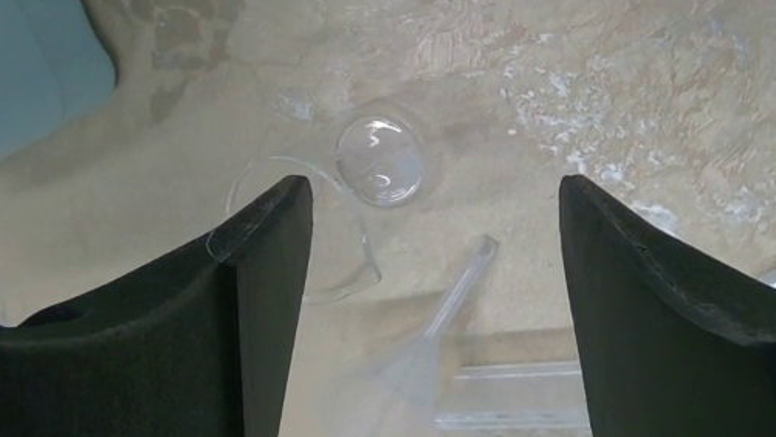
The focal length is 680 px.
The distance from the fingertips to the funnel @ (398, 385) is 22 centimetres.
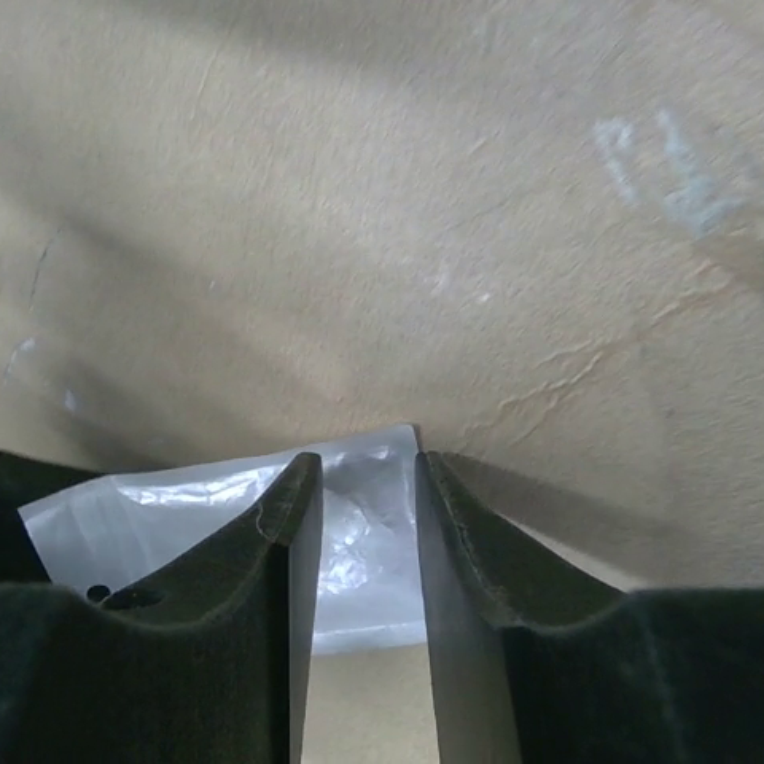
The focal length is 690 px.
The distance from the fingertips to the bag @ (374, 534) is 2 centimetres.
